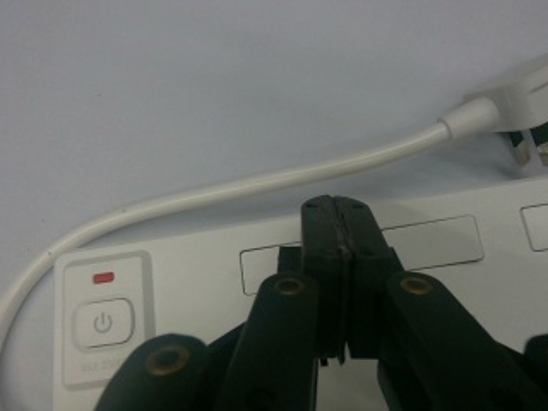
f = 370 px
> ok so point column 488, row 264 and point column 244, row 122, which one is further away from the camera in this shot
point column 244, row 122
> If I drew a straight line from the white power strip at column 485, row 283 to the power button at column 101, row 324, how long would it be, in millimetres?
115 millimetres
> Which of these is closer to the viewer: point column 483, row 367 or the white power strip at column 485, row 283?
point column 483, row 367
> Depth of point column 290, row 324 from the viewer, in millimetres?
61 millimetres
> Distance between point column 483, row 367 and point column 488, row 264 please
Measure in millimetres.
65 millimetres
> the camera and the power button at column 101, row 324 more than 50 millimetres apart? (Y/N)
Y
